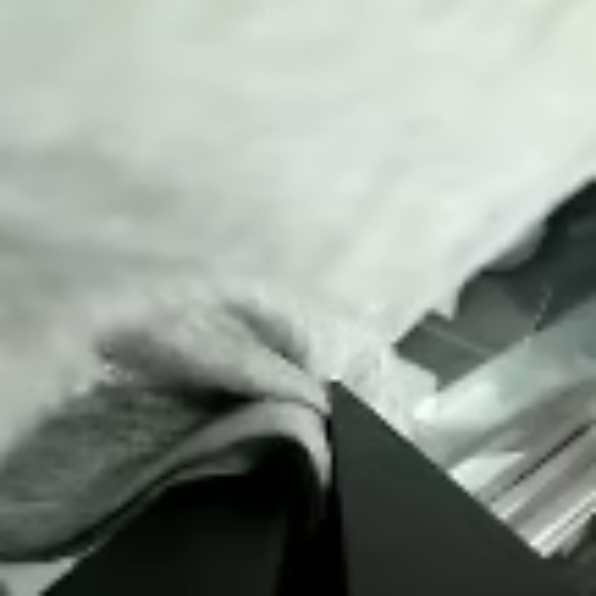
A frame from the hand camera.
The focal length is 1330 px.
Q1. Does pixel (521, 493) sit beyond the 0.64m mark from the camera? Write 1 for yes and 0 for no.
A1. 0

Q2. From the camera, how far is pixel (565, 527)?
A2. 0.464m.

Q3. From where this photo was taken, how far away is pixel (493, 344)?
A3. 0.346m.

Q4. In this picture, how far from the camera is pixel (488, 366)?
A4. 0.350m.

